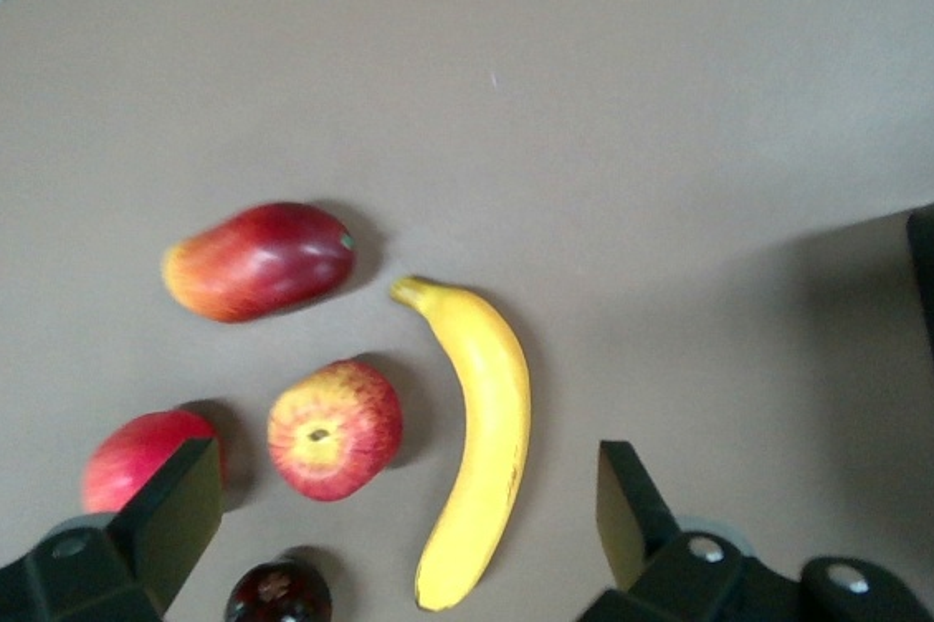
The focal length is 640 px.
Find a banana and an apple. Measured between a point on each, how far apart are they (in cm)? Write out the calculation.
Banana: at (485, 353), depth: about 34.7 cm
Apple: at (334, 427), depth: about 33.9 cm
Offset across the image: about 8.9 cm
Depth offset = 34.7 - 33.9 = 0.8 cm
Total distance = sqrt(offset across the image^2 + depth offset^2) = sqrt(8.9^2 + 0.8^2) = 8.9 cm
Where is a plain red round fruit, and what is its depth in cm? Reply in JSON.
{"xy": [139, 447], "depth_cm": 36.8}
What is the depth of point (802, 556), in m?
0.35
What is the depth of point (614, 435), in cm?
36.9
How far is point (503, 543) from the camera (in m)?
0.38
